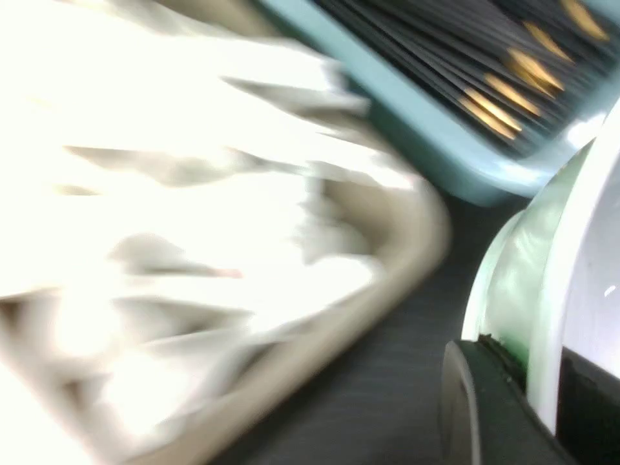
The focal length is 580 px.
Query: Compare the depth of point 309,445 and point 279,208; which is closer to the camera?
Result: Point 279,208.
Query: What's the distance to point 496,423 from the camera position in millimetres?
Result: 88 mm.
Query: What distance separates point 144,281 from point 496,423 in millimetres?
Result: 231 mm.
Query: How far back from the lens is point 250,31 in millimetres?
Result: 333 mm.
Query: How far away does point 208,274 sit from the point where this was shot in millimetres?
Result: 298 mm.
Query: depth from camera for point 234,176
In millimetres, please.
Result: 311 mm.
